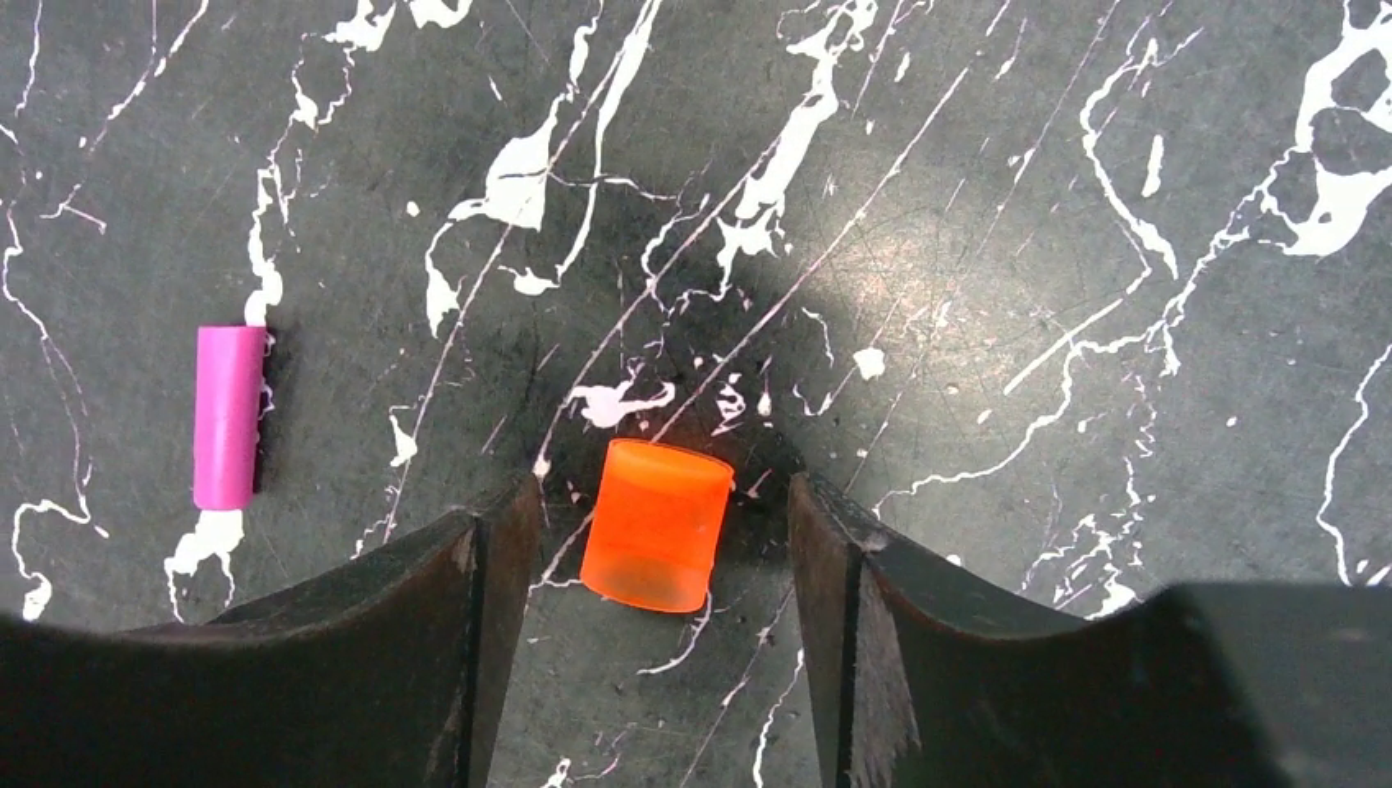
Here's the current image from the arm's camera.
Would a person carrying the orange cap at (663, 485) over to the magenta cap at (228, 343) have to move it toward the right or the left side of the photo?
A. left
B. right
A.

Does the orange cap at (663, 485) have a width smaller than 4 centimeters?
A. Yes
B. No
A.

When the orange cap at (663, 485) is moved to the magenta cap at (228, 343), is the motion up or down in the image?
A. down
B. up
B.

